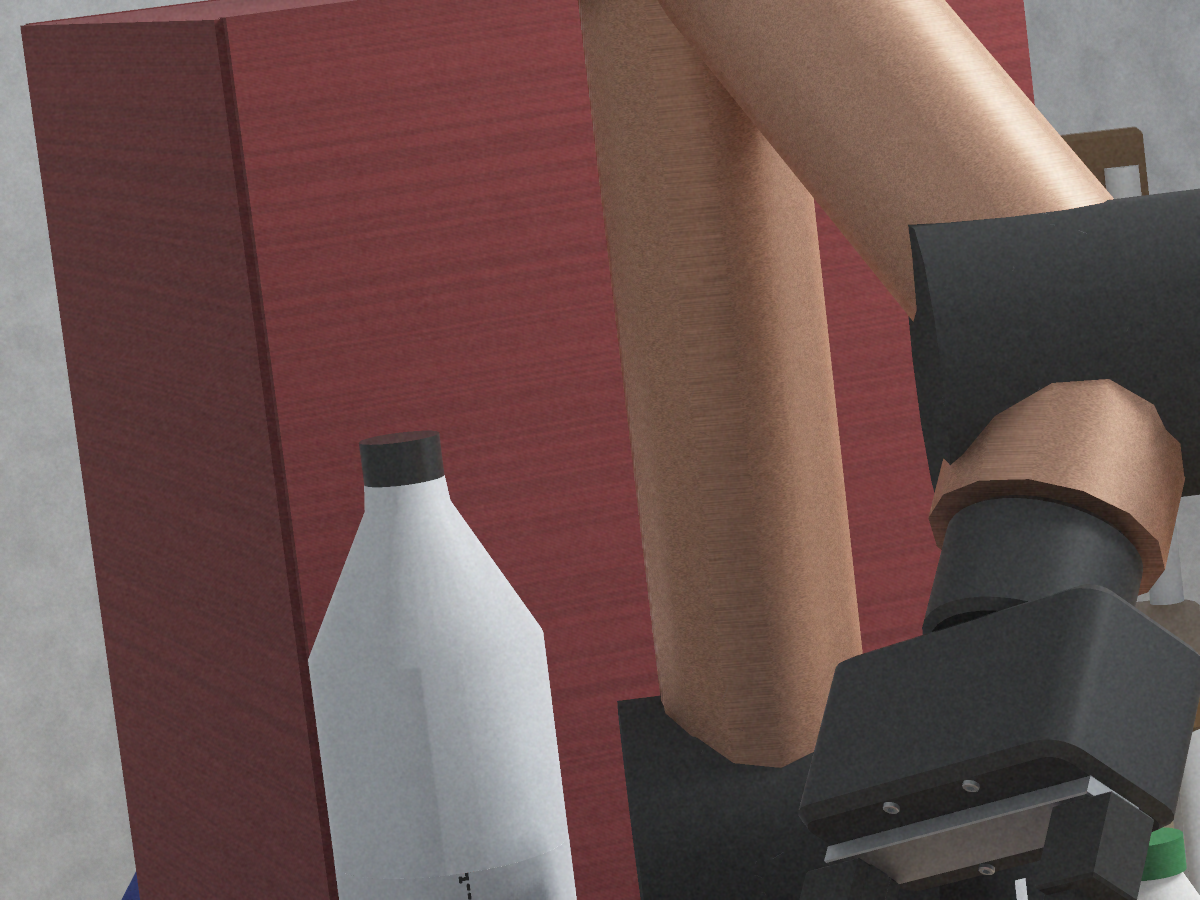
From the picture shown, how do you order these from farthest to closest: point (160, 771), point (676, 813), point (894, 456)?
point (160, 771) > point (894, 456) > point (676, 813)

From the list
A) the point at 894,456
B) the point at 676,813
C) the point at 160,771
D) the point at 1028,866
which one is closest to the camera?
the point at 676,813

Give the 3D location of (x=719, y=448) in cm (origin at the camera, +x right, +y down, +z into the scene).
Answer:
(4.1, -0.1, 152.9)

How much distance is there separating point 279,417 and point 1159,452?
0.445 m

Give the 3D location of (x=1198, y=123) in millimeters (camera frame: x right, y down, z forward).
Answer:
(713, -389, 5326)

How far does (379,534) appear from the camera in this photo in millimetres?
1637

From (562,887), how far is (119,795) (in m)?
2.754

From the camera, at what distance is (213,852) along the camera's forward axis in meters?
1.893

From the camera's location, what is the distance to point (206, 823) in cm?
189.6

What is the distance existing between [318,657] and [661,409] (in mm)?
188

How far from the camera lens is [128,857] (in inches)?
172.13

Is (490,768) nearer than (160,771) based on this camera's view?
Yes

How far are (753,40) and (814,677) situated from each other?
23.8 cm

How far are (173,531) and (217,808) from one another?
0.118 meters

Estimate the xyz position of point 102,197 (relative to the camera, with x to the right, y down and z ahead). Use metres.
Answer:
(-0.211, -0.107, 1.896)

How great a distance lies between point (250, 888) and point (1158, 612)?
6.186 ft

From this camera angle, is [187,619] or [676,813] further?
[187,619]

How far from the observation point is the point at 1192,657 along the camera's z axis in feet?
4.282

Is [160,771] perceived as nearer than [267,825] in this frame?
No

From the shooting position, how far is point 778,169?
4.977ft

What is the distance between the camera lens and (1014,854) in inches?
51.66

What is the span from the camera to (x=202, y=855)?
1913 millimetres

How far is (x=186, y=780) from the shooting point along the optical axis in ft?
6.298
